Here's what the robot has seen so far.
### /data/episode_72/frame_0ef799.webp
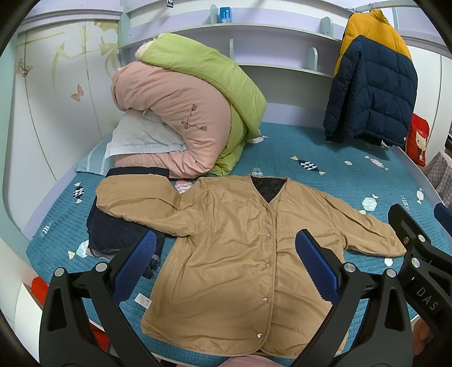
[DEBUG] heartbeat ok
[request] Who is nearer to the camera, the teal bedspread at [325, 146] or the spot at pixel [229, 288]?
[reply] The spot at pixel [229, 288].
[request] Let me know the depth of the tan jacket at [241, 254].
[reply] 388 millimetres.
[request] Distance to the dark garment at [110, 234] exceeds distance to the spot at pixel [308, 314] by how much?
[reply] 103 millimetres.
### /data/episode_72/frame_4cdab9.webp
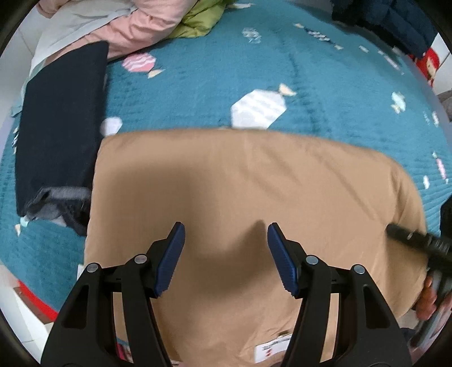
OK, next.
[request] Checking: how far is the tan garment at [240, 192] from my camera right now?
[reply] 150 millimetres.
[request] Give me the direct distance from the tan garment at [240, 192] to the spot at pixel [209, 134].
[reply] 64 millimetres.
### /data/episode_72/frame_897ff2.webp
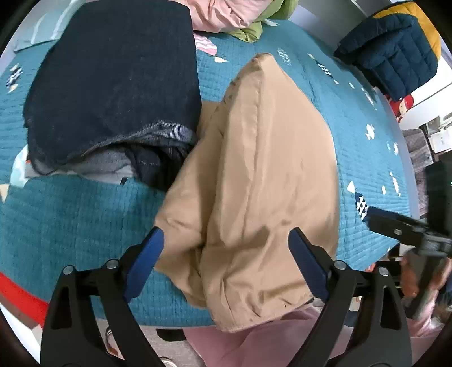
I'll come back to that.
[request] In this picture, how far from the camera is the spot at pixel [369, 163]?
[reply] 441 millimetres.
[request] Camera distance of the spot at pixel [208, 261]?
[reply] 139 millimetres.
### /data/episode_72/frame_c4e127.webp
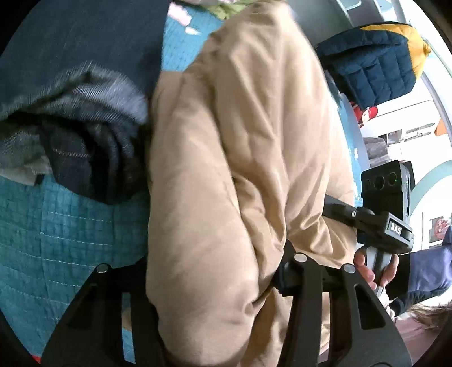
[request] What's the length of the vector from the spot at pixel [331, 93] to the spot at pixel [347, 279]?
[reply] 1204 millimetres.
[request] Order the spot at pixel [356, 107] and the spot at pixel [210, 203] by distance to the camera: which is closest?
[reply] The spot at pixel [210, 203].
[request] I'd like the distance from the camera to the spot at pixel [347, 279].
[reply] 57 millimetres.
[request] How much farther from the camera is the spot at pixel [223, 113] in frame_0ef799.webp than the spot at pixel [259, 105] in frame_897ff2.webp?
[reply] 433 millimetres.
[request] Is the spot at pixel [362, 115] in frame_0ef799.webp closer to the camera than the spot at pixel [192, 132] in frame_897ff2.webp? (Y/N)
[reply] N.
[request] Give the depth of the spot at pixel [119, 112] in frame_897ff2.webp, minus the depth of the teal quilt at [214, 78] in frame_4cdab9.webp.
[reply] -126 millimetres.
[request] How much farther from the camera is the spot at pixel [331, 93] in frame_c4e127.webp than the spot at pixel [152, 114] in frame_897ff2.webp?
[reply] 726 millimetres.
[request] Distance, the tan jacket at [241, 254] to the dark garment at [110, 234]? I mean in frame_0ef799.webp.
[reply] 336 millimetres.
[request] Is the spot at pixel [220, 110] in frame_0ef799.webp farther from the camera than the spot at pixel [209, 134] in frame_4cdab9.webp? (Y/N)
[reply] Y.
